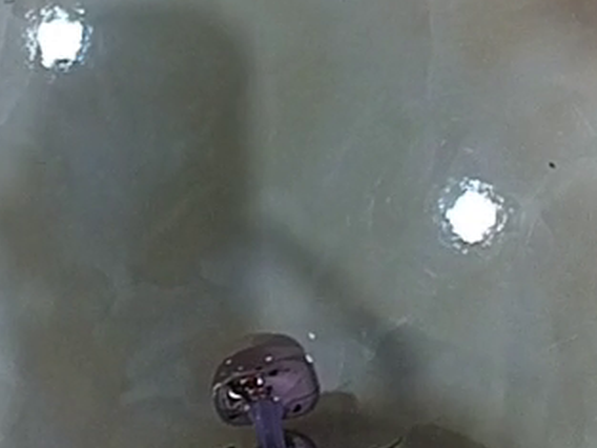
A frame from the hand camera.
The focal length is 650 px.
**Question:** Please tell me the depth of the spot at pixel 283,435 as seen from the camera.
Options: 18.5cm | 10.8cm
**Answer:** 10.8cm

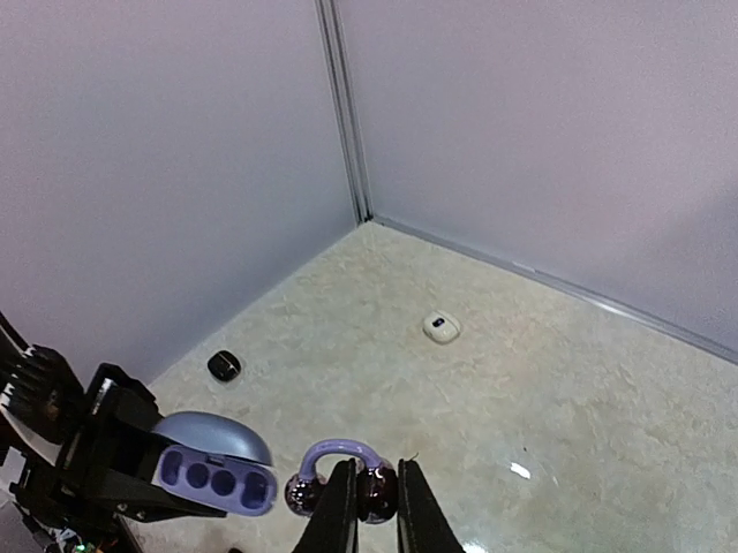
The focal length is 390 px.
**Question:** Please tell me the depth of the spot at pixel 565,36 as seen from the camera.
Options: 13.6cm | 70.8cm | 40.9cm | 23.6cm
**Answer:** 40.9cm

